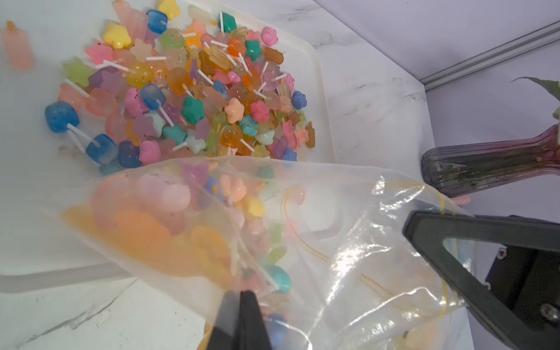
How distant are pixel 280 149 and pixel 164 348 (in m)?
0.215

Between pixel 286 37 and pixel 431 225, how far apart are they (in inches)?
12.43

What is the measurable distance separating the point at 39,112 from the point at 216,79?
160mm

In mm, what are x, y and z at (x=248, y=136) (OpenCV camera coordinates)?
(-36, -39, 288)

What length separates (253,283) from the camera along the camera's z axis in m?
0.110

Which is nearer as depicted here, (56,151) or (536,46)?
(56,151)

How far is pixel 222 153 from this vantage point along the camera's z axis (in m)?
0.266

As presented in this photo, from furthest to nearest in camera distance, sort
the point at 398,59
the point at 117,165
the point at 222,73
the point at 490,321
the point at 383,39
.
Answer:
the point at 398,59, the point at 383,39, the point at 222,73, the point at 117,165, the point at 490,321

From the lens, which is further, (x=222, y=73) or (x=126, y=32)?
(x=222, y=73)

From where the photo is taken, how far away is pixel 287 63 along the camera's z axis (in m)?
0.388

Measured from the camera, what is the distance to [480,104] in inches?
28.93

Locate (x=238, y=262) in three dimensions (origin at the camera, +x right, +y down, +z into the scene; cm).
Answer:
(-1.6, 3.1, 10.6)

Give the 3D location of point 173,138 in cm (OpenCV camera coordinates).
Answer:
(-9.7, -3.1, 23.6)

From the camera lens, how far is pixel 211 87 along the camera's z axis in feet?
0.836

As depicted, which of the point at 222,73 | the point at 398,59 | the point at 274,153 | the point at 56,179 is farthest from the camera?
the point at 398,59

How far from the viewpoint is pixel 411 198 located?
0.551 feet

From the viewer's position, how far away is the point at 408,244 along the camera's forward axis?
168mm

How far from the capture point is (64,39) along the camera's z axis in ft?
0.637

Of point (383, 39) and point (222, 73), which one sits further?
point (383, 39)

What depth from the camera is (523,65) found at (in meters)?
0.687

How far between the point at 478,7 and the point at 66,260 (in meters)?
0.765

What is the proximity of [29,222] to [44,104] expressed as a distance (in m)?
0.081

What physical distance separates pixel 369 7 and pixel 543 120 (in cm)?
43.9
